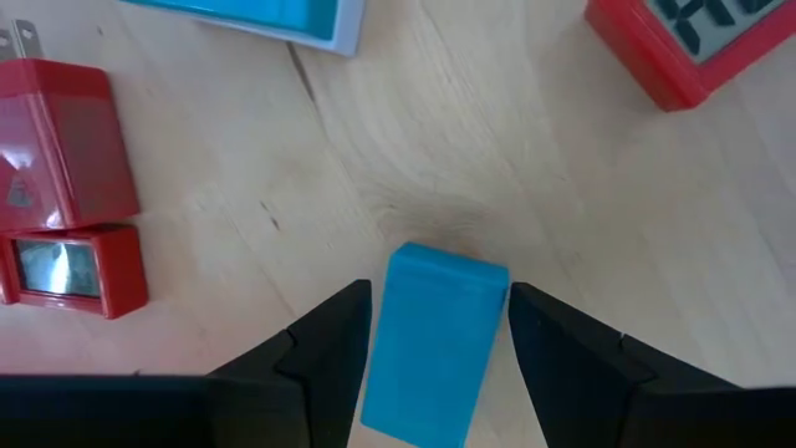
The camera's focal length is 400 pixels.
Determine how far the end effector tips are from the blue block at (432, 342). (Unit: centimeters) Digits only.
1.4
